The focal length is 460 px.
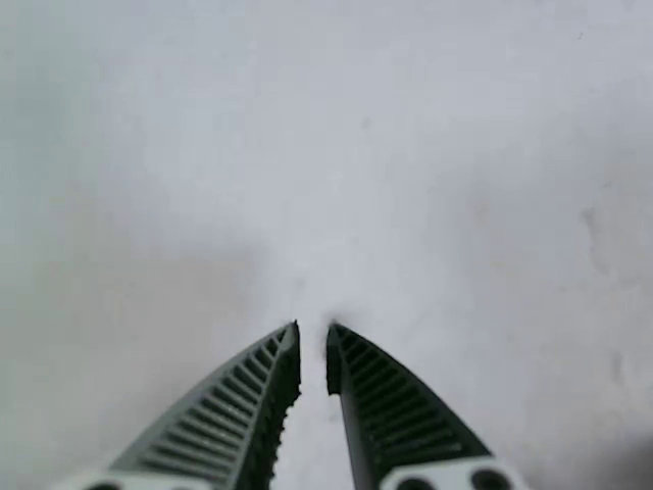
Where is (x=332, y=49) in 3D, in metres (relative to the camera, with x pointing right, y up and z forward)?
(0.006, 0.073, 0.180)

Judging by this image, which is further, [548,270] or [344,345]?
[548,270]

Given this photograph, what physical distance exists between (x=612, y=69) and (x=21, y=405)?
254 millimetres

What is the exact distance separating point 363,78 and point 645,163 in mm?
116

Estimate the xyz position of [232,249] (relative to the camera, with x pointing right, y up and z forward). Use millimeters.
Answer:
(-30, -4, 168)

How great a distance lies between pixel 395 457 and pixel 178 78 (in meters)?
0.15

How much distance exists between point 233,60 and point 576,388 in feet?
0.58

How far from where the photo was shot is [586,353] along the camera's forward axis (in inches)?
6.79

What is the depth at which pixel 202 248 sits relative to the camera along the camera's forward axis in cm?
16.8

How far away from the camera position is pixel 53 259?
164mm

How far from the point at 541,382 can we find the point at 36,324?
181 millimetres

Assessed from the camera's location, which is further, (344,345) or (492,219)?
(492,219)

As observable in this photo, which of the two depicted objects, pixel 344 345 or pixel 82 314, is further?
pixel 82 314

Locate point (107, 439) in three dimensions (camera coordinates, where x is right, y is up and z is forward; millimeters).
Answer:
(-71, -68, 158)

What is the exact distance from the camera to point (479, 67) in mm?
183

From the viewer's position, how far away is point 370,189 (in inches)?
6.86

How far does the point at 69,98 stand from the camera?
172 mm

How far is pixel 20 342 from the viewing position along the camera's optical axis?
161 mm

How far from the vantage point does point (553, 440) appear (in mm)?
168

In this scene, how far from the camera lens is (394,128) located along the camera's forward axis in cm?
17.8

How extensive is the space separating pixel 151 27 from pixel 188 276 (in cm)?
9.6
